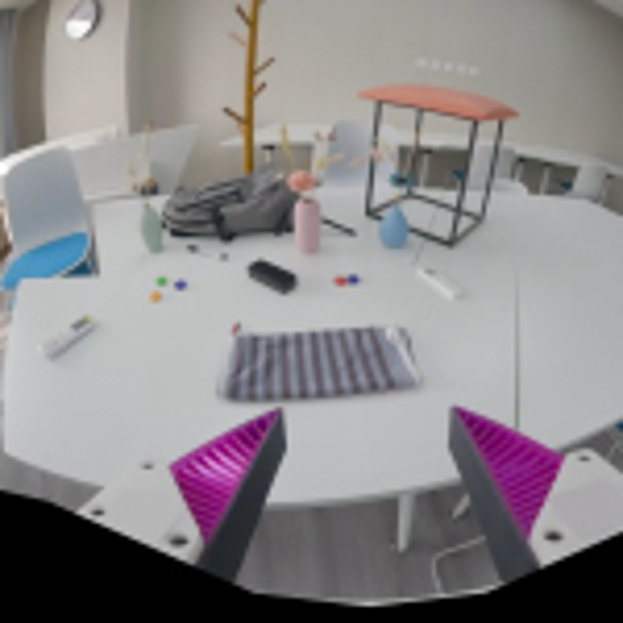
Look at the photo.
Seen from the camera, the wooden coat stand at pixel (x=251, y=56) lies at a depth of 1267 millimetres.
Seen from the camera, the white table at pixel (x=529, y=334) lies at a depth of 735 millimetres.
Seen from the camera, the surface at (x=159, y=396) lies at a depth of 613 millimetres.
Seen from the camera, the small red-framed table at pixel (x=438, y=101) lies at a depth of 814 millimetres.
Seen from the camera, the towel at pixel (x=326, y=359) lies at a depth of 686 millimetres.
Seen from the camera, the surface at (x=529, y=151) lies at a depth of 2524 millimetres.
